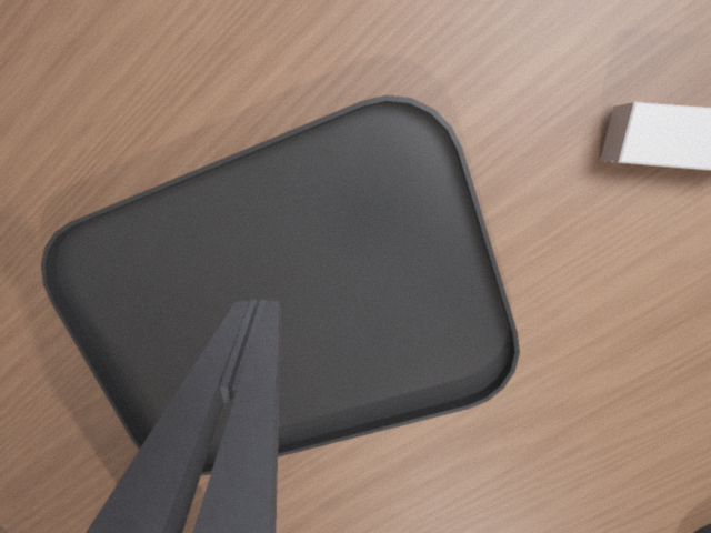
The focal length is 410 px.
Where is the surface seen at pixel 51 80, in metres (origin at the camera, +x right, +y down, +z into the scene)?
(-0.177, -0.108, 0.238)

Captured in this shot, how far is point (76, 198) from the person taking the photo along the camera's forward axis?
0.257m

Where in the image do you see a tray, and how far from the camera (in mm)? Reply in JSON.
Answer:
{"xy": [317, 244], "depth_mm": 247}

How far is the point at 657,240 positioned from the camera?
230mm

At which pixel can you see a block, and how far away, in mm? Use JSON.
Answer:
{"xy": [659, 136], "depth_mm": 197}

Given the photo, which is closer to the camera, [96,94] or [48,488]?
[96,94]

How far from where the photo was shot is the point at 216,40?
223mm

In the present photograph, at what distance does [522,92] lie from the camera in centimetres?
21.6

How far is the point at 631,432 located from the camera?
265 millimetres

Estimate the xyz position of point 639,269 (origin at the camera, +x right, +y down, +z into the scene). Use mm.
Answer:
(164, 2, 236)

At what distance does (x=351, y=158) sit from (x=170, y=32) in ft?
0.395

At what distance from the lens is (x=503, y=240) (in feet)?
0.783

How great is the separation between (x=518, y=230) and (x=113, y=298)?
0.854 feet

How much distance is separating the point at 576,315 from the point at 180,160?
10.07 inches

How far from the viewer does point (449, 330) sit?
25.4 cm

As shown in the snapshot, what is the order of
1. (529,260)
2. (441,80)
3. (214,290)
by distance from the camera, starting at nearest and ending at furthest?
1. (441,80)
2. (529,260)
3. (214,290)

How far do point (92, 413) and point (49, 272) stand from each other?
4.44 inches

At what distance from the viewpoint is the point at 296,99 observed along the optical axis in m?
0.228

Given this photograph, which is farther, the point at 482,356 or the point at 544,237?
the point at 482,356
